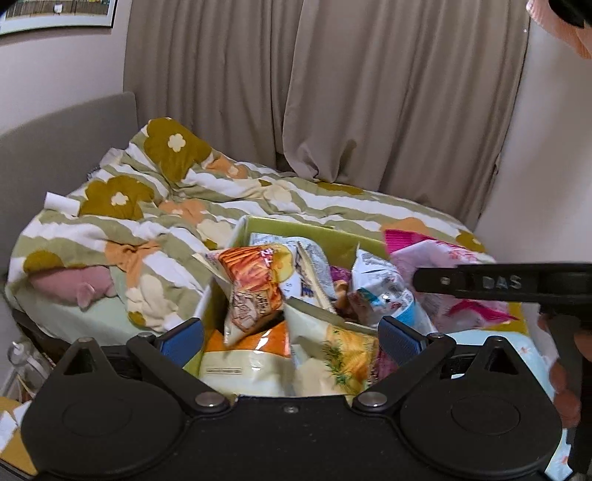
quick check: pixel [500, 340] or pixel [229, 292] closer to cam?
pixel [500, 340]
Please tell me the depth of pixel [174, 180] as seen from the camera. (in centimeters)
102.9 centimeters
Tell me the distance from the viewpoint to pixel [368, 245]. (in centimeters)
41.9 centimeters
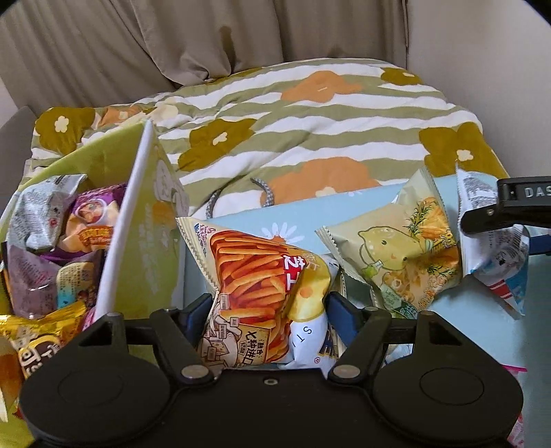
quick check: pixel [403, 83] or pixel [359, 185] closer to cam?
pixel [359, 185]
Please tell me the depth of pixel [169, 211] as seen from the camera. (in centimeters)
22.7 centimeters
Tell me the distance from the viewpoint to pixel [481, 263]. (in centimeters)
15.2 centimeters
